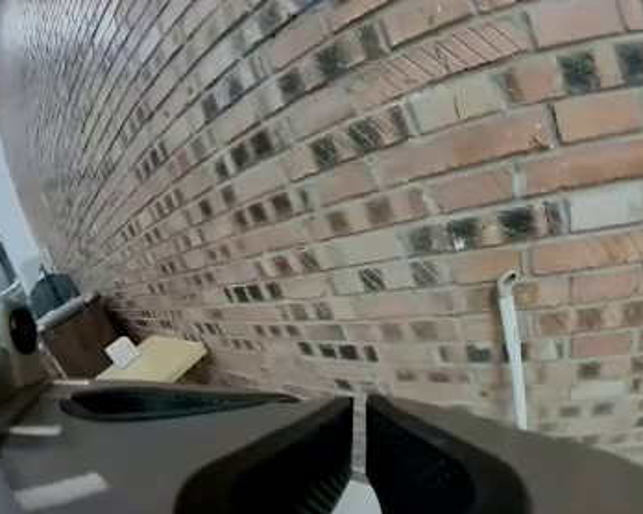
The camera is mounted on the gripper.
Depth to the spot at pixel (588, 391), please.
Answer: The camera is 351 millimeters from the spot at pixel (588, 391).
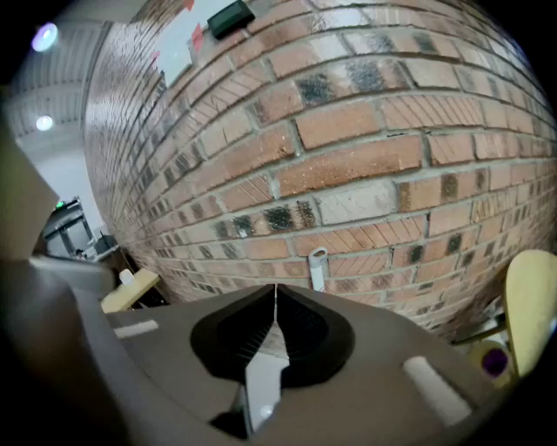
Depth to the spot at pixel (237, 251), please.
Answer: The camera is 306 millimeters from the spot at pixel (237, 251).
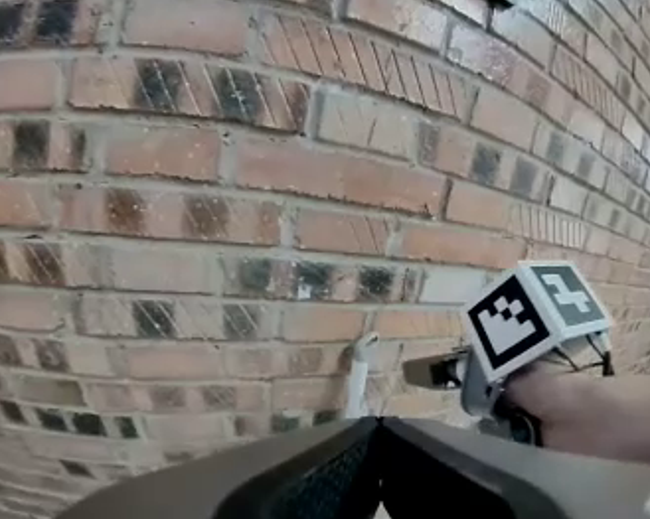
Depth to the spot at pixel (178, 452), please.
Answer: The camera is 394 millimeters from the spot at pixel (178, 452).
